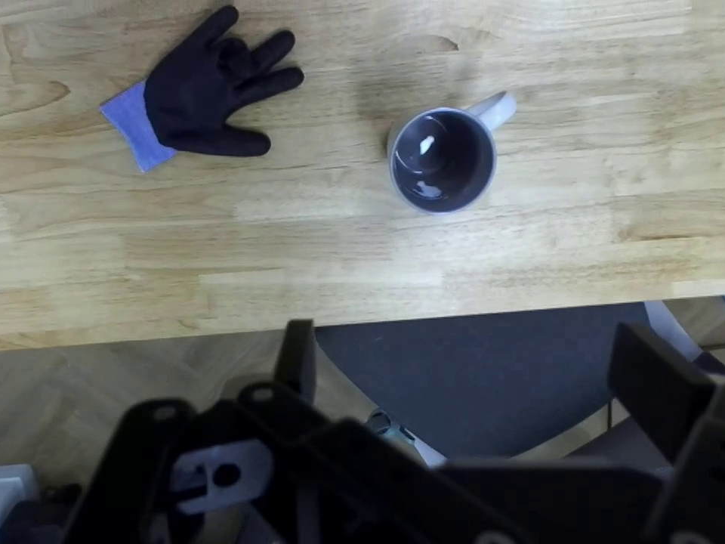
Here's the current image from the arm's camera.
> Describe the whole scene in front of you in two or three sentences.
I'm looking down at a light wooden tabletop with a dark glove with a blue cuff on the left and a pale mug with a dark interior to its right. Below the table's edge I can see the floor and a large dark surface with a pale border. Black gripper parts fill much of the bottom of the view.
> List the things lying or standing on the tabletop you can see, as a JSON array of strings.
["glove", "mug"]
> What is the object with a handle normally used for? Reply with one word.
Drinking
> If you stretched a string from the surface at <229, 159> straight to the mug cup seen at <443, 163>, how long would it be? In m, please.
The surface at <229, 159> and the mug cup seen at <443, 163> are 0.213 m apart.
